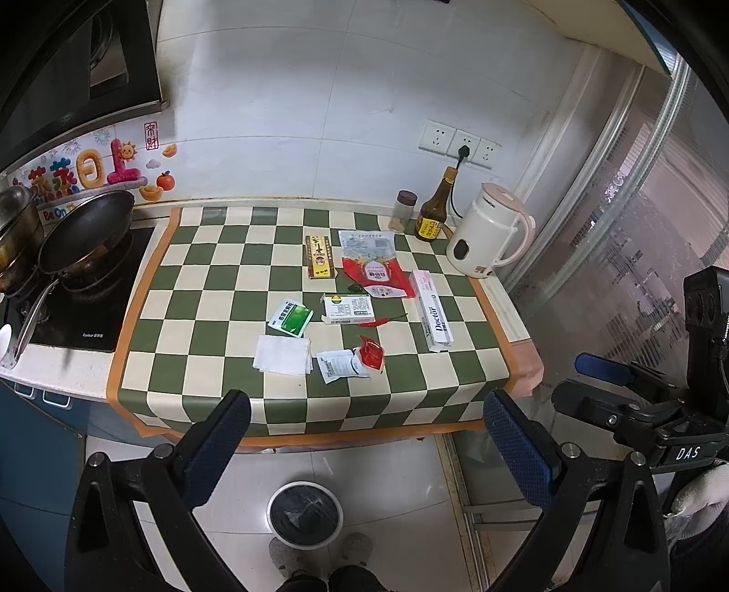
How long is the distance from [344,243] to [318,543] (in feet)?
3.033

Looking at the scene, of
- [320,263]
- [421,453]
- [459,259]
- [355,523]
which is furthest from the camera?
[421,453]

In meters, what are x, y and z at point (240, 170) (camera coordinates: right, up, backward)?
(-0.329, 0.364, -0.617)

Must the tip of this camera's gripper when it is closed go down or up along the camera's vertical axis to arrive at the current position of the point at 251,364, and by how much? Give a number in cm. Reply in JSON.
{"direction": "down", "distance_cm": 6.4}

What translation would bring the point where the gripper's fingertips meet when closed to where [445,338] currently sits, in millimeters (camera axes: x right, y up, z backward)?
(163, -25, -419)

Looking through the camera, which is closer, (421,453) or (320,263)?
(320,263)

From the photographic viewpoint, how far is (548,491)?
0.058 m

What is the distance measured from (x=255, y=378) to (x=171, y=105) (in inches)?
26.00

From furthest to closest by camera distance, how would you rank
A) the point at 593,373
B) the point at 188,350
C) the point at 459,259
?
1. the point at 459,259
2. the point at 188,350
3. the point at 593,373

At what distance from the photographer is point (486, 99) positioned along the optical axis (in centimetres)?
53.7

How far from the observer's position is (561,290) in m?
0.679

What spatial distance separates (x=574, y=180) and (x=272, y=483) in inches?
61.04

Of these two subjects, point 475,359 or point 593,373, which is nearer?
point 593,373

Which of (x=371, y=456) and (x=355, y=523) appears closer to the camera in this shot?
(x=355, y=523)

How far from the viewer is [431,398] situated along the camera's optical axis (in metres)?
0.525

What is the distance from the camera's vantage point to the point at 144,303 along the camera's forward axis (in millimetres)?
464

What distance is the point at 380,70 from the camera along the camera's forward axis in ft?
1.530

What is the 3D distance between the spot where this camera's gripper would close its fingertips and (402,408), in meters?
0.440

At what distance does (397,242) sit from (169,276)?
0.606 m

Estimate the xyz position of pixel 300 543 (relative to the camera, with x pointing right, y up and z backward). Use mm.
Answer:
(-210, -764, -651)

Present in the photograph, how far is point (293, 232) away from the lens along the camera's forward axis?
2.305 feet

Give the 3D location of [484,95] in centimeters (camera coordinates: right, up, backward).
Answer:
(31.5, 56.4, -52.8)

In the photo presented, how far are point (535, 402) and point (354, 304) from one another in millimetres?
721

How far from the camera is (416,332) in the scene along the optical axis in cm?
58.7

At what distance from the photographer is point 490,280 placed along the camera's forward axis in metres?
0.771

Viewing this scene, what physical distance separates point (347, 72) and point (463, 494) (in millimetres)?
1622

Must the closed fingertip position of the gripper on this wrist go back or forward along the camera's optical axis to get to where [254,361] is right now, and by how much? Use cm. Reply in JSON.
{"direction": "forward", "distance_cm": 32.7}
